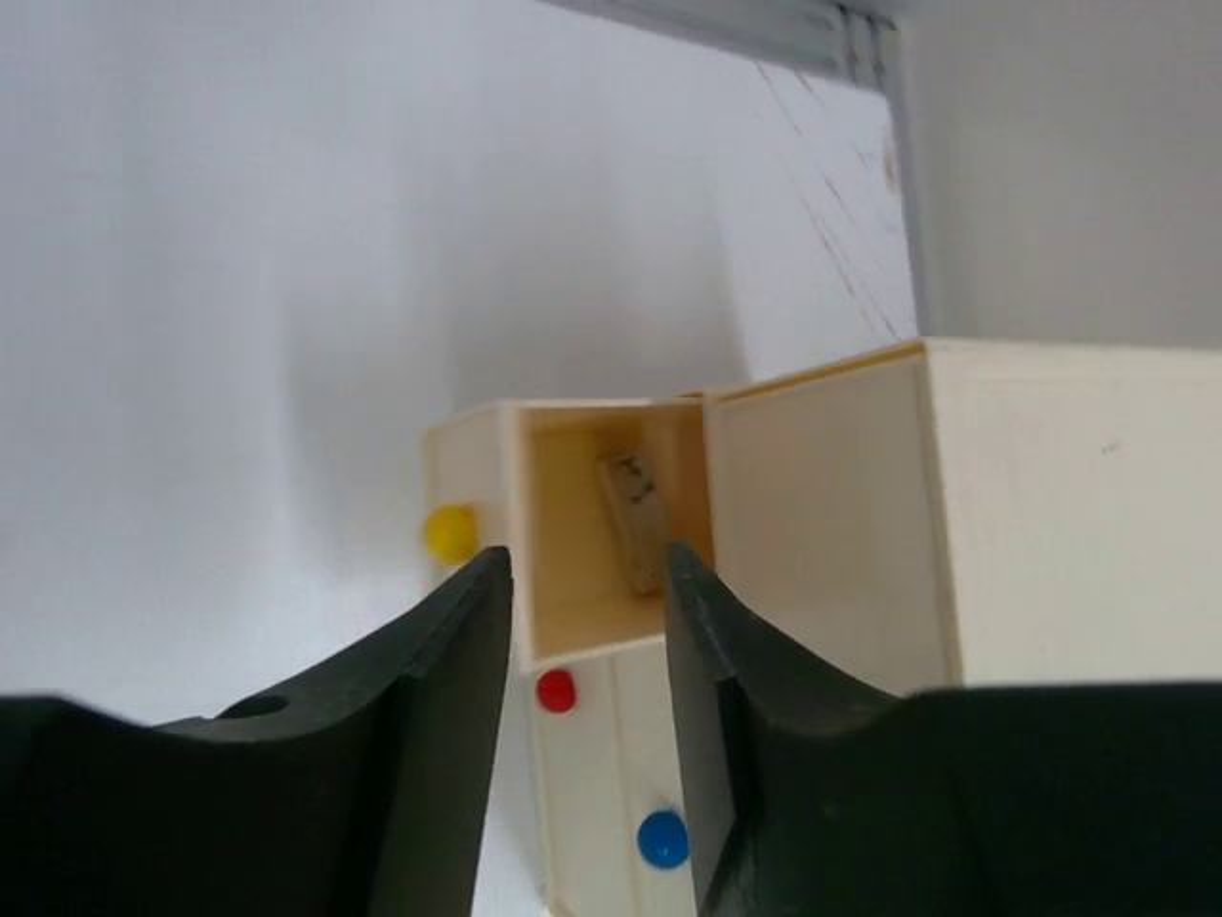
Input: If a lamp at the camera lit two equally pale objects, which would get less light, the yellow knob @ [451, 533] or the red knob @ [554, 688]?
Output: The red knob
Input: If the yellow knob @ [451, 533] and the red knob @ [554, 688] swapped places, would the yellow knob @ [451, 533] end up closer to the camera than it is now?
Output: No
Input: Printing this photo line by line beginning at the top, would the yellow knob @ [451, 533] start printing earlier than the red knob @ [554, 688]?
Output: Yes
